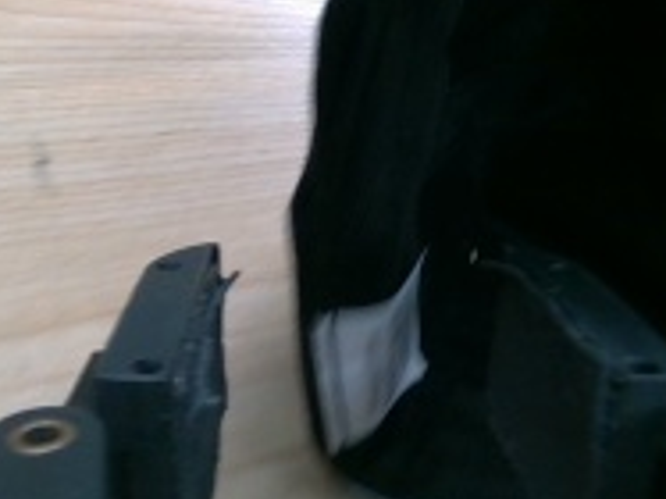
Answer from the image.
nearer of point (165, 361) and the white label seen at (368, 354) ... point (165, 361)
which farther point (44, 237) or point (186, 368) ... point (44, 237)
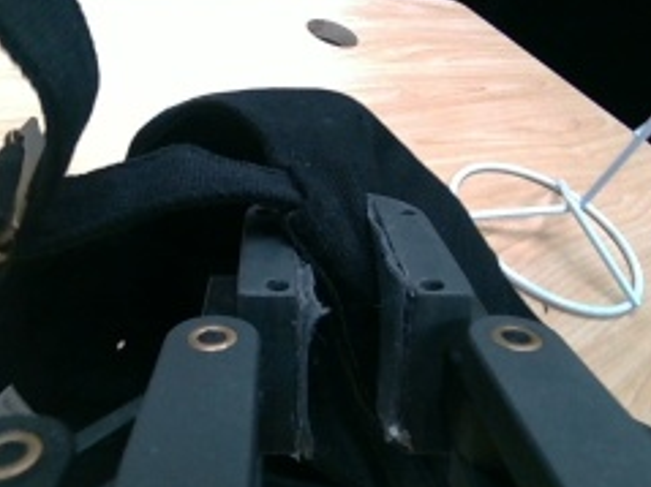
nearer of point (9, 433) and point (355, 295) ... point (9, 433)
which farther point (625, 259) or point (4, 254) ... point (625, 259)
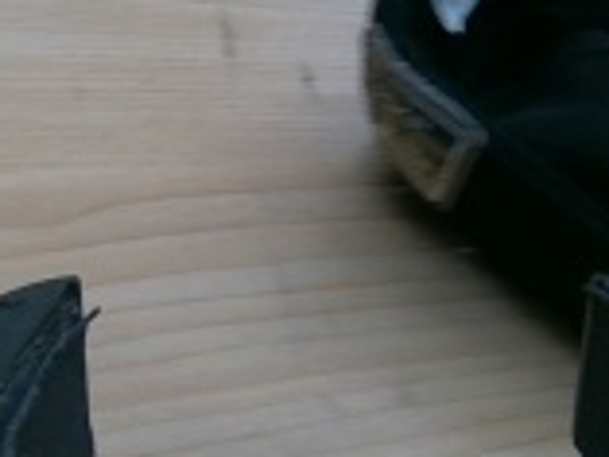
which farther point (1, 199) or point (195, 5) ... point (195, 5)
